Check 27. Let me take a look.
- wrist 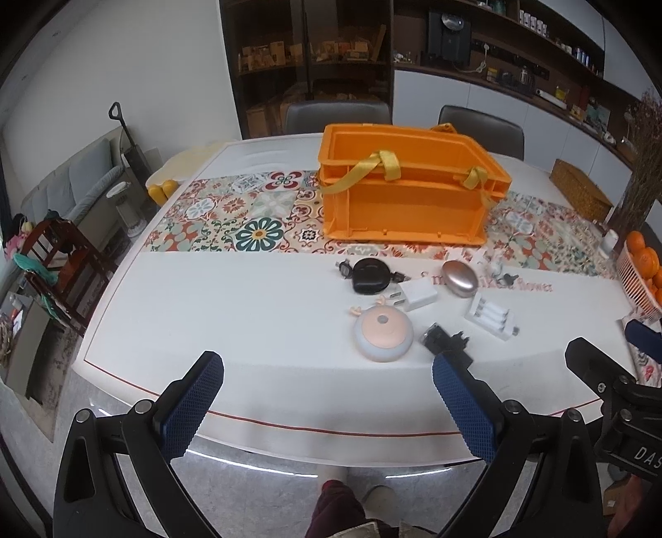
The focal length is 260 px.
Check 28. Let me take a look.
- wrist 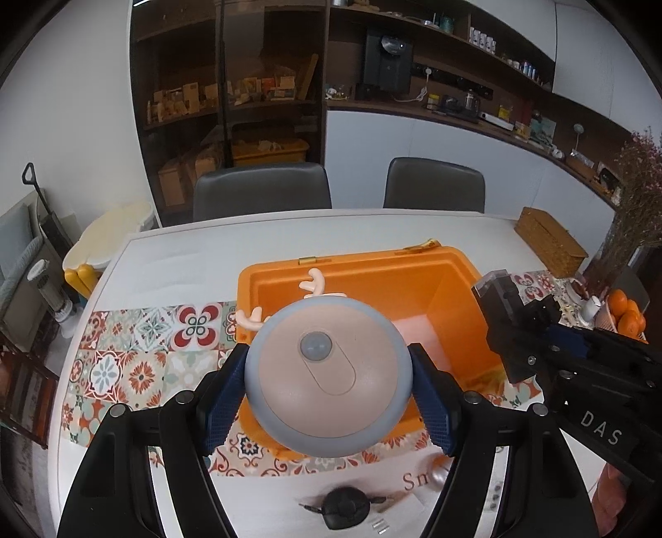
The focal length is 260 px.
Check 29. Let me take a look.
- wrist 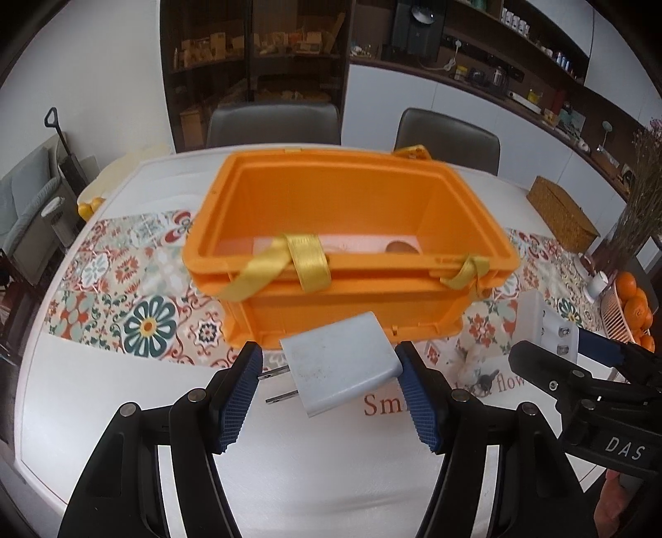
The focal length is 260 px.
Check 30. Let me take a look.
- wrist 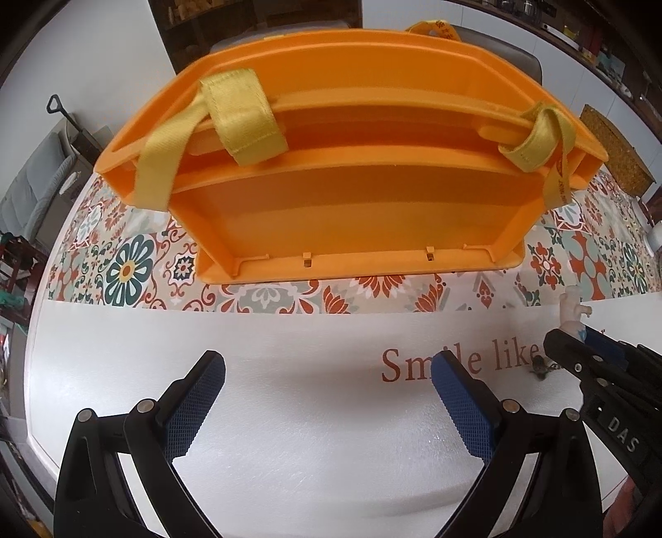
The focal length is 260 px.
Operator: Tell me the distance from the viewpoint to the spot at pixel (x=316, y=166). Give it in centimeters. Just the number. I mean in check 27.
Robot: 60.7
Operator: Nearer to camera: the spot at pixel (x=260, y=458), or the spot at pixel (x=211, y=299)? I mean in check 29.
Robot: spot at pixel (x=260, y=458)
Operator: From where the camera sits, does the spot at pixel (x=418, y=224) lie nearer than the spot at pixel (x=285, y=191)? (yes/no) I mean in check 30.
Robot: No
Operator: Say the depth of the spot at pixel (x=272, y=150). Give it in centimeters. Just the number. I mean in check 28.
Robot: 106.4
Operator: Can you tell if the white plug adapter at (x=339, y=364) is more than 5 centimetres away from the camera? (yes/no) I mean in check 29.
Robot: Yes
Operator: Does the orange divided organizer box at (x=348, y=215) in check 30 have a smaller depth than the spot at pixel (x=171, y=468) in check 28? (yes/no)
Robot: No
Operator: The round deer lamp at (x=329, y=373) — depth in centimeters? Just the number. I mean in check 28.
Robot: 8.7
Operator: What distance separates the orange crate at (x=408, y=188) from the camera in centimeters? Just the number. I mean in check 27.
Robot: 33.7
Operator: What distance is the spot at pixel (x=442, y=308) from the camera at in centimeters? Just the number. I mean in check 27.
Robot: 33.0
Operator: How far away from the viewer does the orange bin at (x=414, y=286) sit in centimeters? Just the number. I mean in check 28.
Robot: 34.7
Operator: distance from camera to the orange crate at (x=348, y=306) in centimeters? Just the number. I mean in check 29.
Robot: 24.0
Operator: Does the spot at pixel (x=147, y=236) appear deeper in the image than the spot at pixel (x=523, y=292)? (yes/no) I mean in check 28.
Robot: Yes
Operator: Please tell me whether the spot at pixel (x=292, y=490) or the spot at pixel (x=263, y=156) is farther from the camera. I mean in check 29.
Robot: spot at pixel (x=263, y=156)
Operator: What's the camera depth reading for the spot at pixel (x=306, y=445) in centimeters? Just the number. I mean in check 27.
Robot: 23.1
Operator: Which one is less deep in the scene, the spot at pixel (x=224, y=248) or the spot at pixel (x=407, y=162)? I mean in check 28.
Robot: spot at pixel (x=224, y=248)
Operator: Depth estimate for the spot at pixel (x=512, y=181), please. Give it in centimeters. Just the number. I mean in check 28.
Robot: 120.1
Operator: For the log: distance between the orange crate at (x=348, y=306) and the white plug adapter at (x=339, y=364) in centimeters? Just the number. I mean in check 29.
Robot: 13.8
